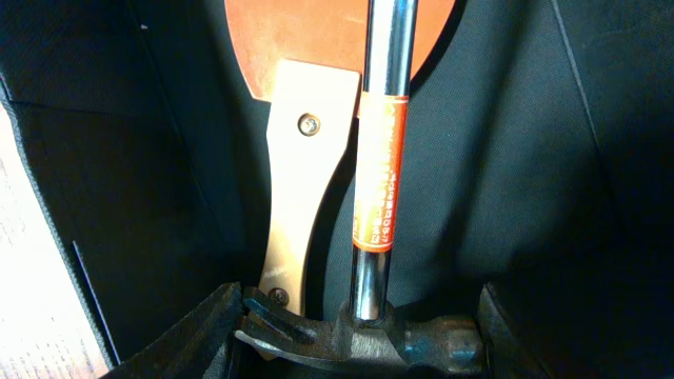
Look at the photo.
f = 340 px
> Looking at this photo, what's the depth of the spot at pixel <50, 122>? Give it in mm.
93 mm.
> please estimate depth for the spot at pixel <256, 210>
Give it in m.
0.161 m.
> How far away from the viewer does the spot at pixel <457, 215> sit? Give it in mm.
155 mm.
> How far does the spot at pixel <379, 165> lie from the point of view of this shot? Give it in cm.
7.6 cm.
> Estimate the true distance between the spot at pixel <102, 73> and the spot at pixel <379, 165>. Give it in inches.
4.3 in.
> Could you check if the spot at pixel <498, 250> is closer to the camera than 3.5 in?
No.
